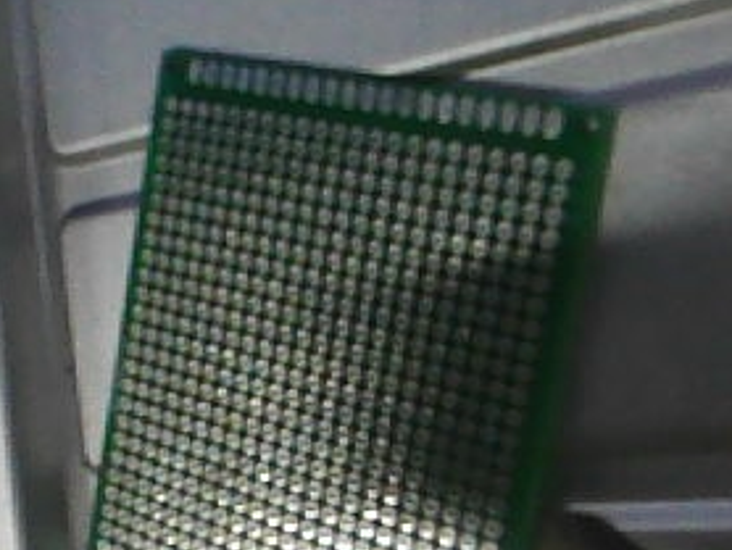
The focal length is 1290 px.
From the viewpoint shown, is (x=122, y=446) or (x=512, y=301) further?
(x=122, y=446)

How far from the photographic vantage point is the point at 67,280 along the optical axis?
17.8cm

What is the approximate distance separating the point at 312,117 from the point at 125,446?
5.2cm

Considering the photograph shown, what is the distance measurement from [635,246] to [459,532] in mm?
38

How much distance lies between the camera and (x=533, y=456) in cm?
14.5

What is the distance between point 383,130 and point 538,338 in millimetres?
30

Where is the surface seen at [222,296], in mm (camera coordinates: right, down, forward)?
(-18, 3, 164)

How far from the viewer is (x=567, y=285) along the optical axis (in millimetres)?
143

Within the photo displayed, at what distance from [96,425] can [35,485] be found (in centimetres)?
1.2

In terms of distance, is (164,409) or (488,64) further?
(164,409)

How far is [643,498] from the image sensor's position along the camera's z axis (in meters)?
0.141

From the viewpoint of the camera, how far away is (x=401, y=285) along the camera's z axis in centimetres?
15.2

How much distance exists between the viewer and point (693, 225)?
5.44 inches

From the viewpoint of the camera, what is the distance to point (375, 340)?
154 mm

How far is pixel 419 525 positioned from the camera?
0.499ft

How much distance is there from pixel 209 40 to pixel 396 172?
33mm

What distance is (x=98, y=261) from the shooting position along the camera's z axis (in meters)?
0.175

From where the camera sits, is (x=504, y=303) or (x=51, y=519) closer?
(x=504, y=303)

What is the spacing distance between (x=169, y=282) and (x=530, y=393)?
50mm

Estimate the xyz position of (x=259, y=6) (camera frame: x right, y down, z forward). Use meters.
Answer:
(-0.013, -0.034, 0.162)

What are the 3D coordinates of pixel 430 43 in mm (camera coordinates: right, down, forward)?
(7, -27, 151)
